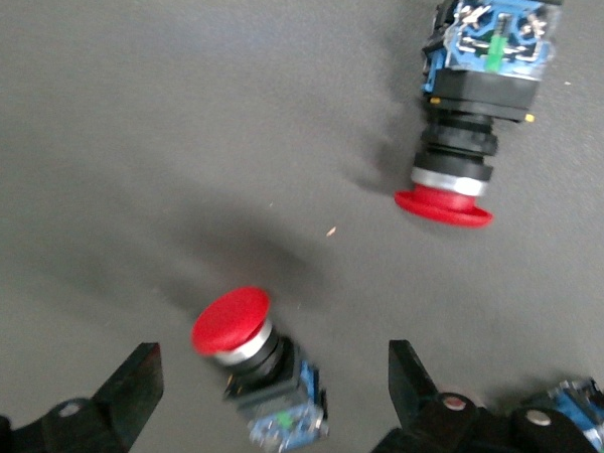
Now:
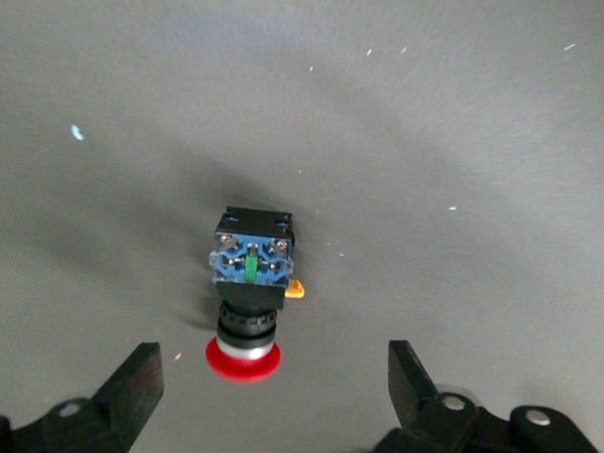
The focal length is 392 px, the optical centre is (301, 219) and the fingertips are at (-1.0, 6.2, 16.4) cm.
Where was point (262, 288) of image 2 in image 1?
[505, 82]
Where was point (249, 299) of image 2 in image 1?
[481, 100]
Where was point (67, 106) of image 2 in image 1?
out of view
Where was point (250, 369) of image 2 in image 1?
[458, 211]
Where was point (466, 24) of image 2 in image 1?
out of view
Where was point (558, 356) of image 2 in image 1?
out of view
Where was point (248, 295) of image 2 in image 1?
[481, 93]
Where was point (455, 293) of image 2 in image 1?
out of view
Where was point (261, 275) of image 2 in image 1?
[507, 64]
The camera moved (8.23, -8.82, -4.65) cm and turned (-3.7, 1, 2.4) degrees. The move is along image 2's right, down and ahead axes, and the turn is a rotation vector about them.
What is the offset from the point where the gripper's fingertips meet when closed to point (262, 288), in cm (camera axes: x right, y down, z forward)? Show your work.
In image 1: (505, 82)
Lens distortion: small
Without the rotation = (505, 82) rotated by (3.7, -1, -2.4) degrees = (495, 46)
Parallax in y = 46 - 288 = -242 px
Pixels from centre = 46 - 219 = -173 px
Depth = (focal length × move down - pixels from centre × move ahead) / parallax = (392 × (-8.82) - (-173) × (-4.65)) / (-242) = (-3457.44 - 804.45) / (-242) = -4261.89 / (-242) = 17.6 cm
Right of the camera = (x - centre x) × depth / focal length = (262 - 301) × 17.6 / 392 = -1.8 cm
Down from the camera = (y - centre y) × depth / focal length = (288 - 219) × 17.6 / 392 = 3.1 cm
Offset = (right, down, depth) - fingertips = (-1.8, 3.1, 17.6) - (-1.0, 6.2, 16.4) = (-0.8, -3.1, 1.2) cm
If I closed now, would that point be between the fingertips? no
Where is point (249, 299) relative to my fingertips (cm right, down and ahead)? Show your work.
In image 1: (481, 100)
Lens distortion: small
Without the rotation = (481, 100) rotated by (3.7, -1, -2.4) degrees = (471, 65)
Parallax in y = 65 - 299 = -234 px
Pixels from centre = 65 - 219 = -154 px
Depth = (focal length × move down - pixels from centre × move ahead) / parallax = (392 × (-8.82) - (-154) × (-4.65)) / (-234) = (-3457.44 - 716.1) / (-234) = -4173.54 / (-234) = 17.8 cm
Right of the camera = (x - centre x) × depth / focal length = (249 - 301) × 17.8 / 392 = -2.4 cm
Down from the camera = (y - centre y) × depth / focal length = (299 - 219) × 17.8 / 392 = 3.6 cm
Offset = (right, down, depth) - fingertips = (-2.4, 3.6, 17.8) - (-1.0, 6.2, 16.4) = (-1.4, -2.6, 1.4) cm
If I closed now, would that point be between the fingertips? no
